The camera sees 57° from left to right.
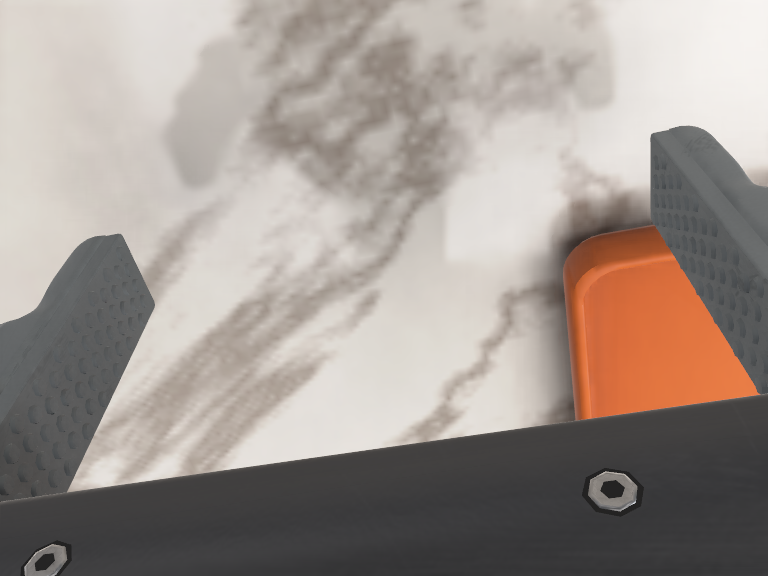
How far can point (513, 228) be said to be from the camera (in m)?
0.189

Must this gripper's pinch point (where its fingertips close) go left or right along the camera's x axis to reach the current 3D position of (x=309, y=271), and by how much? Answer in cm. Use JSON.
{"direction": "left", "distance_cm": 2.0}

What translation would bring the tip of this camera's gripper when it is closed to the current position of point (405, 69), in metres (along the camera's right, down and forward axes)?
(0.005, -0.038, 0.014)

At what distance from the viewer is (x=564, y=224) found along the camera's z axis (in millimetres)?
188

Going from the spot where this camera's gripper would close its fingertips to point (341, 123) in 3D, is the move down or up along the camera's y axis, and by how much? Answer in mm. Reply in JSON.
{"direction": "up", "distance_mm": 27}

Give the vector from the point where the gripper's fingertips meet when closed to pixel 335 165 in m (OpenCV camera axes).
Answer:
(-0.012, -0.017, 0.027)

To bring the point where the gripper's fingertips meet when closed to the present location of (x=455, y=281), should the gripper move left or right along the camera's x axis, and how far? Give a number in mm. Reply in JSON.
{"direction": "right", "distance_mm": 20}

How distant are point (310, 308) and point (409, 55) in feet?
0.252

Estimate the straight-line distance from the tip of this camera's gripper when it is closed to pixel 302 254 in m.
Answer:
0.048

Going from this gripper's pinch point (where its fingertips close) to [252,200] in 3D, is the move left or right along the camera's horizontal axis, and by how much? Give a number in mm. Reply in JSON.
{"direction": "left", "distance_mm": 34}

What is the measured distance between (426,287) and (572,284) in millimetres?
41

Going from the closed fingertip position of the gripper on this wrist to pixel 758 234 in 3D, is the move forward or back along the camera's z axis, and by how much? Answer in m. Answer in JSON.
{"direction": "back", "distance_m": 0.048}

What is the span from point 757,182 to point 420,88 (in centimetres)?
9.0

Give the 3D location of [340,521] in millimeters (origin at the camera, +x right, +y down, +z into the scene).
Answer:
(-4, 20, 61)

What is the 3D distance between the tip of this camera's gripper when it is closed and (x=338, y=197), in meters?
0.036

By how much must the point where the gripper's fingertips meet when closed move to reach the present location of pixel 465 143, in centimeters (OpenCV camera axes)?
(2.0, -2.2, 2.4)

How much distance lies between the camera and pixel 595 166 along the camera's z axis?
0.179m

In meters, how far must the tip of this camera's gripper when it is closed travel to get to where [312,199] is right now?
0.039

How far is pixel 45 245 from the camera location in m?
0.193

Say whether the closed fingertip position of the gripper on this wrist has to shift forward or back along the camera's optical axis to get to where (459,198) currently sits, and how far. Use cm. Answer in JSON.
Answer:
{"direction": "forward", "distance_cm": 3.2}
